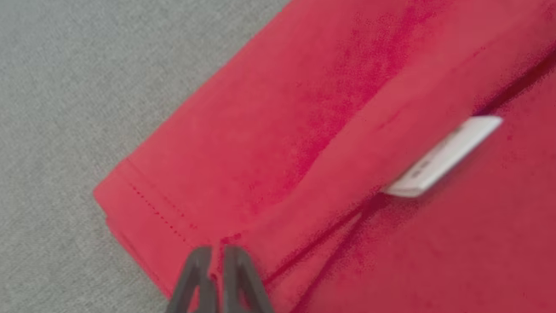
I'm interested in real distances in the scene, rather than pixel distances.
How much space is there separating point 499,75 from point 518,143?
0.02 m

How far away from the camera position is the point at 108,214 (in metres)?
0.14

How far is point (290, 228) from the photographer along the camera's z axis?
114 mm

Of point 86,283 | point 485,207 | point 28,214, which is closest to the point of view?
point 485,207

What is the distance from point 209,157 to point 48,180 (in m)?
0.08

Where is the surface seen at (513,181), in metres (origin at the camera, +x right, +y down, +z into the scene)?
(0.060, 0.007, 0.115)

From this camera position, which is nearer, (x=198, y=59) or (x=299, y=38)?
(x=299, y=38)

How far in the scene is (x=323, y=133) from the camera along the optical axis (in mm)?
136

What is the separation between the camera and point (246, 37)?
0.566 feet

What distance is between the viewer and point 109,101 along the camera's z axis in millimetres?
177

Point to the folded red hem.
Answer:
[247, 239]

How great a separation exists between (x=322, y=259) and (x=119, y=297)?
7.2 centimetres

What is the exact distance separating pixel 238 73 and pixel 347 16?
0.04m

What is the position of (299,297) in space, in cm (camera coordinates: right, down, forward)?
(0.6, 3.8, 11.0)

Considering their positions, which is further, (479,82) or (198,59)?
(198,59)

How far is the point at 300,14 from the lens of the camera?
15.5 cm

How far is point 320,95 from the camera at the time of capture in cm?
14.1

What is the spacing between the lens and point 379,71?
0.468 ft
